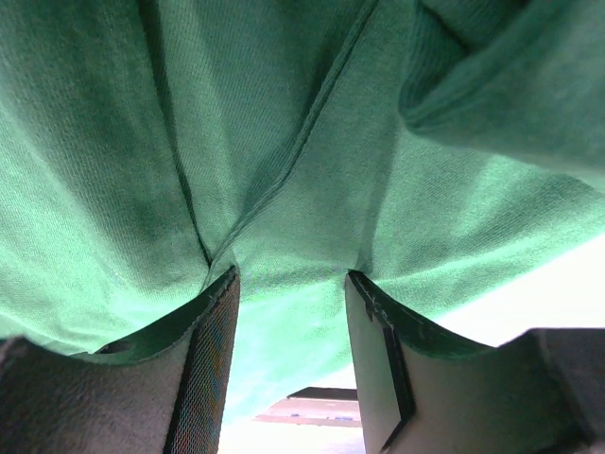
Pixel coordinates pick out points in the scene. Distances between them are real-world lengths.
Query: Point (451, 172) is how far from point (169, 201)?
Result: Looks like 9.1 cm.
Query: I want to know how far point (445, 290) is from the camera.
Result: Estimated at 14.8 cm.
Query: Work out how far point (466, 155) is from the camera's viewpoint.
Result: Depth: 10.7 cm.
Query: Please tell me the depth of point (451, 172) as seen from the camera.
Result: Maybe 11.2 cm.
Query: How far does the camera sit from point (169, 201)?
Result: 12.5 cm, roughly.
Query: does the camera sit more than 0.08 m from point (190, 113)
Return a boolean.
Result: true
